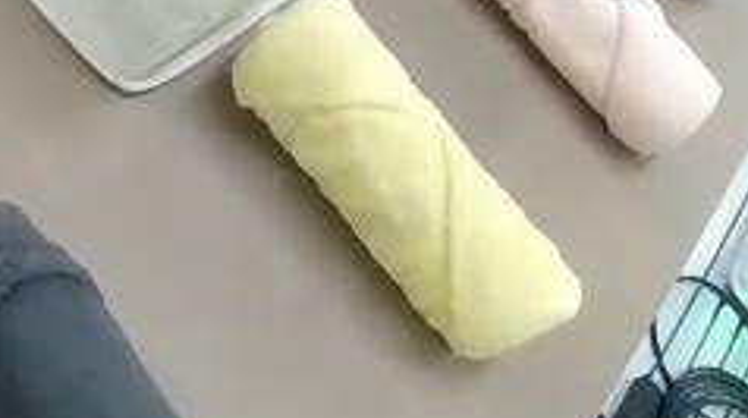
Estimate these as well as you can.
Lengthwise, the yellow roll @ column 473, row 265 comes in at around 22 cm.
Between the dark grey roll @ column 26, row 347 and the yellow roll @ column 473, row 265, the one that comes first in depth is the dark grey roll.
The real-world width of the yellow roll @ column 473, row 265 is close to 7 cm.
